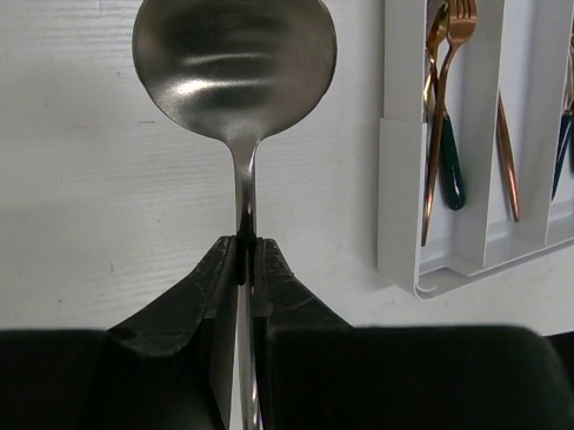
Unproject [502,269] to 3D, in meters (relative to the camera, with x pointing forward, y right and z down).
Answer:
(0.392, 0.179, 0.045)

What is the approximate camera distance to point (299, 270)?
1.104 ft

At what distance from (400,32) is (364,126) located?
6.6 centimetres

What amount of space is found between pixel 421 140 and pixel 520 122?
0.156m

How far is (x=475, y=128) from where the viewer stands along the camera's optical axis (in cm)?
36.3

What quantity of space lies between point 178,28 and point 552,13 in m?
0.377

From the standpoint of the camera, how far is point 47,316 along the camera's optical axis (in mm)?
257

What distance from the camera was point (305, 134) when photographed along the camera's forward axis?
30.7 cm

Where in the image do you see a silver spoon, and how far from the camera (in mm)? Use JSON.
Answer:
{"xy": [234, 39], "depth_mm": 114}

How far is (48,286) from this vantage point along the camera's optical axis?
0.253 m

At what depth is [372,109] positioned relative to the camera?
328 mm

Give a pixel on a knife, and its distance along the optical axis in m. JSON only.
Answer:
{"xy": [504, 142], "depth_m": 0.395}

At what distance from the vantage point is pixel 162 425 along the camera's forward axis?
56 millimetres

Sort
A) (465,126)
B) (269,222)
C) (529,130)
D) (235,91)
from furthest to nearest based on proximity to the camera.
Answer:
(529,130) > (465,126) > (269,222) > (235,91)

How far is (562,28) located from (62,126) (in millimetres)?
378

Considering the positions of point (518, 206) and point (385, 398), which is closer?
point (385, 398)

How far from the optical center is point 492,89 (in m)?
0.343

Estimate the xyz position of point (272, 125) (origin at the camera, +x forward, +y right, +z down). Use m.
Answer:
(0.126, -0.004, -0.025)

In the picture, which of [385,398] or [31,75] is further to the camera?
[31,75]
